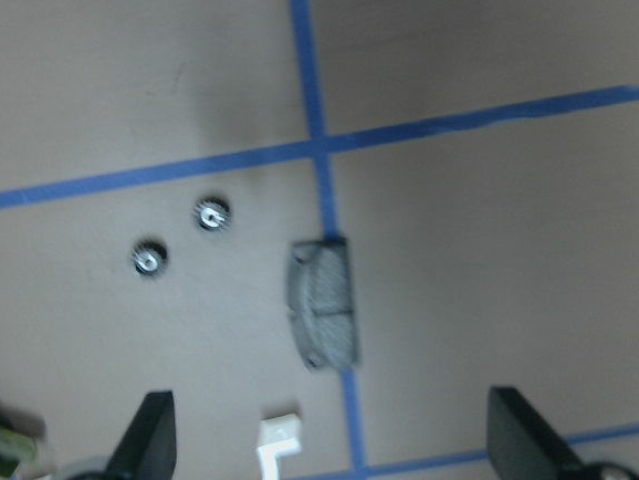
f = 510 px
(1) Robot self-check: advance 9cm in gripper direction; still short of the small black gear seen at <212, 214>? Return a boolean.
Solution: True
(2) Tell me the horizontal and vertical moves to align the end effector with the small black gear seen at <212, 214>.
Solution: You'd go 5.8cm left and 4.3cm up.
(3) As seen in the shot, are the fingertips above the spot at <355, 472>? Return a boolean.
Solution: True.
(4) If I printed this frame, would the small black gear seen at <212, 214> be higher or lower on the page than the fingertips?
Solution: The small black gear seen at <212, 214> is higher in the frame.
